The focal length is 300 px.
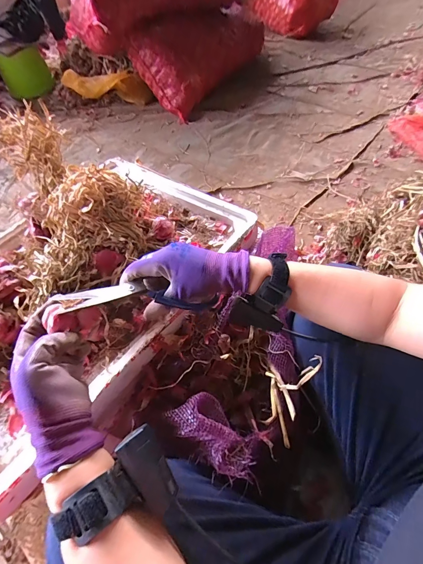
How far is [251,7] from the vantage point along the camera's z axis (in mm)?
1705

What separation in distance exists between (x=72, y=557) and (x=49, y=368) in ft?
0.480

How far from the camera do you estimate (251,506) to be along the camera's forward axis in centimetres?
38.0

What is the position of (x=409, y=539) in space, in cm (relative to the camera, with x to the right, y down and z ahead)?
(14.2, 18.5, 21.8)

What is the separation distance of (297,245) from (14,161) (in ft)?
2.596

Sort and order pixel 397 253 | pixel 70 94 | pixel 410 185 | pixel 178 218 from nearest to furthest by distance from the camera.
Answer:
1. pixel 178 218
2. pixel 397 253
3. pixel 410 185
4. pixel 70 94

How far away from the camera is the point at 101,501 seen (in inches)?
9.83

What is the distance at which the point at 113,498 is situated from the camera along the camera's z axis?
0.845 ft

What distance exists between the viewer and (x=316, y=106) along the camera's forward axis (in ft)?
5.075

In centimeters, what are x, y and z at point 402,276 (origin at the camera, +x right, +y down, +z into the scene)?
(47.6, -1.3, 75.7)

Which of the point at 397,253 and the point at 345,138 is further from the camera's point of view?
the point at 345,138

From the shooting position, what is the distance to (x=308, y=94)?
63.81 inches

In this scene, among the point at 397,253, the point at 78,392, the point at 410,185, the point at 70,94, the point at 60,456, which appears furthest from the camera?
the point at 70,94

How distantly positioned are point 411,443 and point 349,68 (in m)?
2.216

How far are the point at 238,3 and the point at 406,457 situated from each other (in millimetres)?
2065

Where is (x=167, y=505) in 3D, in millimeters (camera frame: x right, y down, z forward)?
(-39, 197, 269)

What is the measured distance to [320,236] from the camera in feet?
3.326

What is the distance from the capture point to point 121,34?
1.289m

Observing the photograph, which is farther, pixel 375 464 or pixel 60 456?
pixel 375 464

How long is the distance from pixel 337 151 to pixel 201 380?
4.222ft

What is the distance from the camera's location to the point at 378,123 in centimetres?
143.0

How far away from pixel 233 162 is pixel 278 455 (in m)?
1.120

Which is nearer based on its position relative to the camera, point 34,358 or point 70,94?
point 34,358
